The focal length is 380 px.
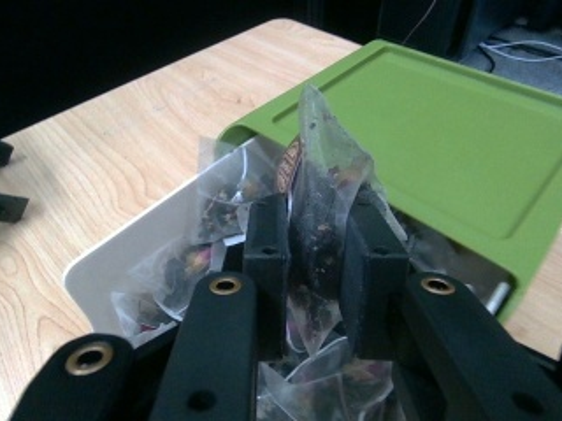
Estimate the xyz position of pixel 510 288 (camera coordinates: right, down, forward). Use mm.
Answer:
(77, 26, 129)

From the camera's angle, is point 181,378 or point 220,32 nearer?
point 181,378

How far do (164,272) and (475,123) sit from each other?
6.65 inches

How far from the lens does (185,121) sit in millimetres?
416

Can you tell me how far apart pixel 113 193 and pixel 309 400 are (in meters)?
0.289

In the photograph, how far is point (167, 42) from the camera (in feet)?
3.421

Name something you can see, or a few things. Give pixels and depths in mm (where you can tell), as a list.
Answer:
- clear sachet (320, 188)
- green lid (462, 132): 183 mm

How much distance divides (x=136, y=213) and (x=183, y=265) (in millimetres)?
162

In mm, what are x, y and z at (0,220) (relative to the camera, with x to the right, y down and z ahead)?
(-234, 8, 309)

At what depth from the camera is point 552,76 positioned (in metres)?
1.573

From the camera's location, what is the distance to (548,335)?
0.242 meters

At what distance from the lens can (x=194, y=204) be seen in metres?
0.183

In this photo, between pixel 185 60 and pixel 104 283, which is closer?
pixel 104 283

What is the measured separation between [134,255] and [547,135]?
199 mm

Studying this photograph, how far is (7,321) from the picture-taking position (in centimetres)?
26.0

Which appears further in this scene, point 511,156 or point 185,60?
point 185,60

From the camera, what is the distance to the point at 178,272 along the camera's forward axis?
0.185 m

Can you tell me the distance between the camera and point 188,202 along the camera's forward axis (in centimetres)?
18.4
